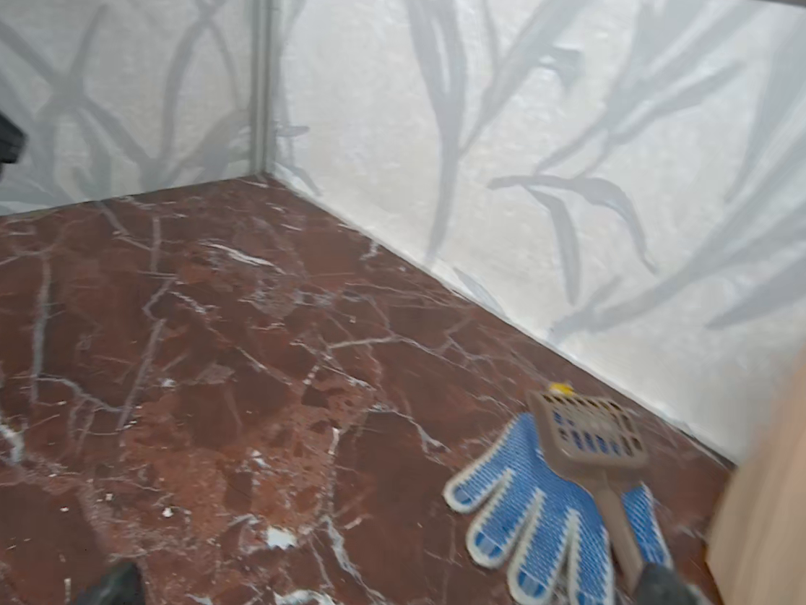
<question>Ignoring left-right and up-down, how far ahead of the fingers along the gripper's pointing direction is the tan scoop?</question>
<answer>25.5 cm</answer>
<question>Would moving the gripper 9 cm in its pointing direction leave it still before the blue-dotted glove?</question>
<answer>yes</answer>
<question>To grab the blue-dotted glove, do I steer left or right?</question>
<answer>right</answer>
